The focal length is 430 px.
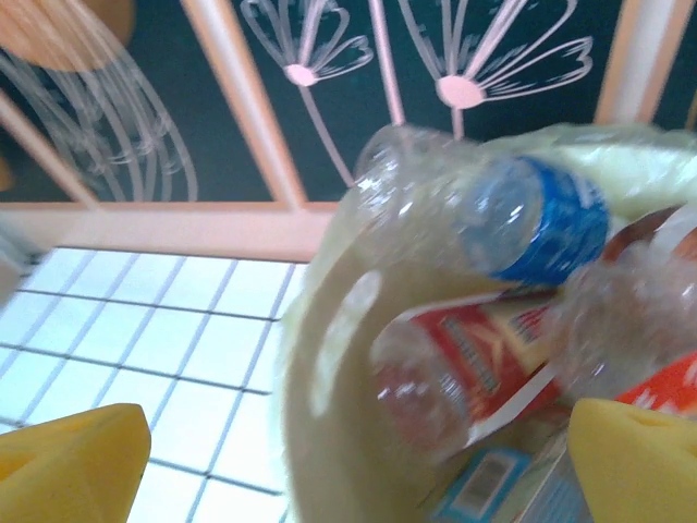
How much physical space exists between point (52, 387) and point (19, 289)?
0.260m

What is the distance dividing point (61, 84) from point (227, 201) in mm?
224

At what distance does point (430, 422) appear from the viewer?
200 millimetres

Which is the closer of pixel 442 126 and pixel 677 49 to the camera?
pixel 677 49

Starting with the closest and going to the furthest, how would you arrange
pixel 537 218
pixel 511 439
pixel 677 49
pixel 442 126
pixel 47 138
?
pixel 537 218
pixel 511 439
pixel 677 49
pixel 442 126
pixel 47 138

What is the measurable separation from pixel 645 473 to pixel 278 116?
44.4cm

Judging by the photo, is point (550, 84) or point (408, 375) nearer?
point (408, 375)

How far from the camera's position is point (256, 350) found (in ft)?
1.829

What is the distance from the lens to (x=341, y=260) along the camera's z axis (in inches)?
8.68

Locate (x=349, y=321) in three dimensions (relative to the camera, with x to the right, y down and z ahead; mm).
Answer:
(0, 29, 225)

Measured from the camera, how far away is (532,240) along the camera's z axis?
0.195m

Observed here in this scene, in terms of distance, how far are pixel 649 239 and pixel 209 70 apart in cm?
40.5

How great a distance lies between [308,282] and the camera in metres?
0.211

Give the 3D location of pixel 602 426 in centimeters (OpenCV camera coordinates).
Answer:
(4.8, 3.0, 8.1)

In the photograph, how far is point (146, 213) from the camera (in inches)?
25.46

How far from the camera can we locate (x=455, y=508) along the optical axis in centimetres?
20.5

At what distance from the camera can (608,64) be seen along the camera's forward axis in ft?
1.108

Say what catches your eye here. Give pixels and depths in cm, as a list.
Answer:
- plastic bottles (479, 360): 18.8 cm
